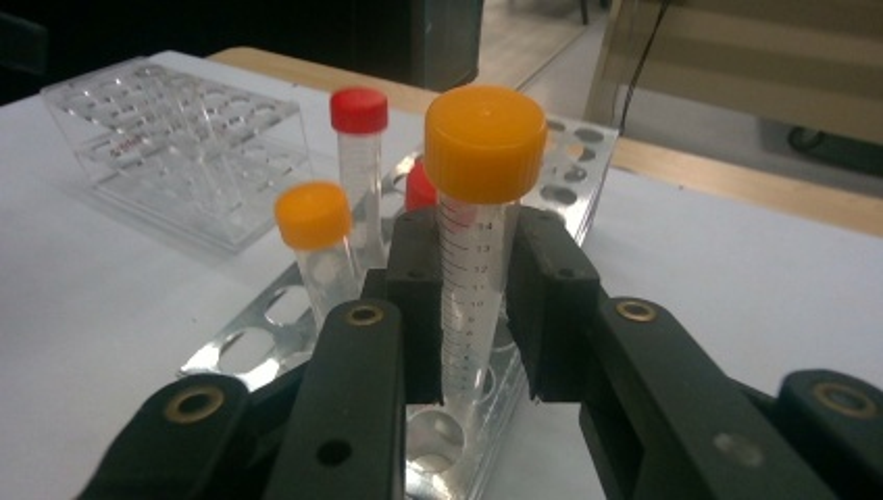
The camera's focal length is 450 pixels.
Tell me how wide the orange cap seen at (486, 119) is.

0.019 m

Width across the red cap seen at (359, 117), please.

0.019 m

